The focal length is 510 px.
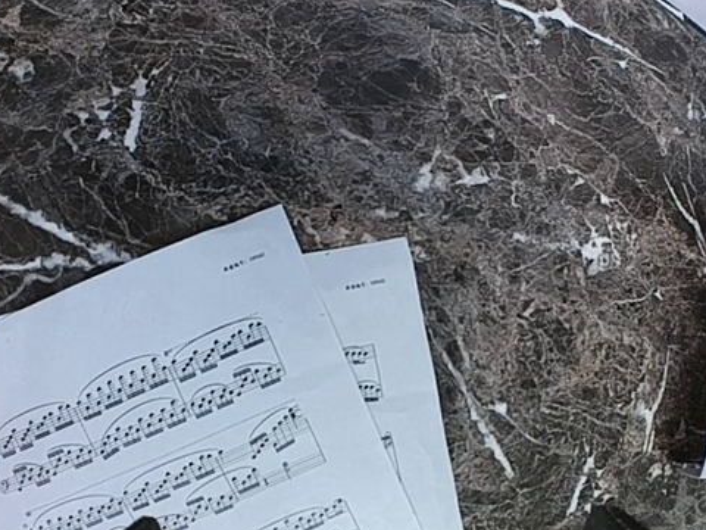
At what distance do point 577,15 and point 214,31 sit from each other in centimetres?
24.4

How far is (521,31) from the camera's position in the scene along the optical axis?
285mm

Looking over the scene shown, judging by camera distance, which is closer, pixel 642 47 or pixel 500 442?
pixel 500 442

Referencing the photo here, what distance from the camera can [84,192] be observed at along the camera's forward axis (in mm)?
212

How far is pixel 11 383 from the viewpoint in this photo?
0.188 metres

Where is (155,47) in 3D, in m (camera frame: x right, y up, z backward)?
(-0.100, 0.110, -0.227)

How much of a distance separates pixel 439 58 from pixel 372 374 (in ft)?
0.577

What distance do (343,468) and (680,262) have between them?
0.871 feet

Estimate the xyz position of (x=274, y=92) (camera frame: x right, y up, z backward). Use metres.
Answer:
(-0.039, 0.086, -0.240)

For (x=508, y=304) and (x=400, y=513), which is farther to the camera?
(x=508, y=304)

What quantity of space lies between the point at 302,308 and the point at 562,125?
193 mm

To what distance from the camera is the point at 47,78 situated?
0.211 meters

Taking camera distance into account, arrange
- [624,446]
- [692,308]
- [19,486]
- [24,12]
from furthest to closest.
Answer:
[692,308] > [624,446] > [24,12] > [19,486]

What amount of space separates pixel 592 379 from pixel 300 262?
0.603 ft

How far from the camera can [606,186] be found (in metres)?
0.289

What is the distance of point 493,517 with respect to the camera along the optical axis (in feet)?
0.811

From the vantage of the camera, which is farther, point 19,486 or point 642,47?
point 642,47

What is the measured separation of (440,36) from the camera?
0.269 m

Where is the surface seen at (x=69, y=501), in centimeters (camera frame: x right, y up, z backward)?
(-13.2, -10.7, -19.0)

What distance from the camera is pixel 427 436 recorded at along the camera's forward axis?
0.791 feet

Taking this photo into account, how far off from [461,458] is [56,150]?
0.254 m

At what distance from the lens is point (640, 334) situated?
0.286 metres

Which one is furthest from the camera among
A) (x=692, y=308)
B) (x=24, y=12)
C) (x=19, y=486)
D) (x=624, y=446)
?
(x=692, y=308)
